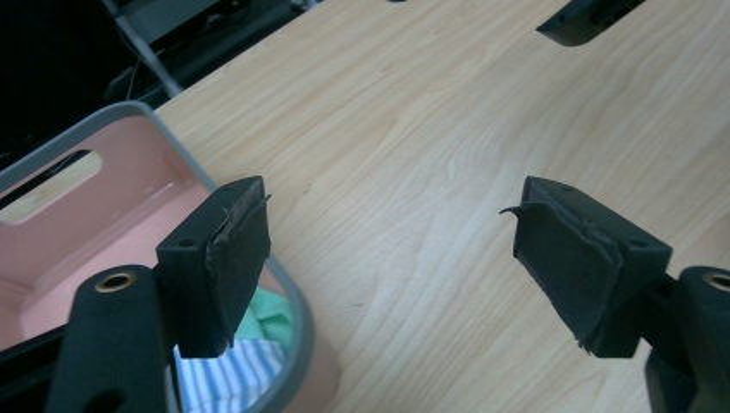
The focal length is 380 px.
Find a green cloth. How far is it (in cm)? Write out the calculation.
Location: (267, 324)
Opposite edges: (262, 338), (274, 293)
Span in pixels = √((274 - 262)² + (338 - 293)²) = 47 px
Physical span ≈ 3.0 cm
Depth = focal length · physical span / span in pixels = 380 · 3.0 / 47 = 24.3 cm
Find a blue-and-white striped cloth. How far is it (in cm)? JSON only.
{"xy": [224, 382], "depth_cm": 21.2}
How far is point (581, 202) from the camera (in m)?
0.087
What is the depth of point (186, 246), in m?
0.072
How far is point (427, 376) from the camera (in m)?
0.216
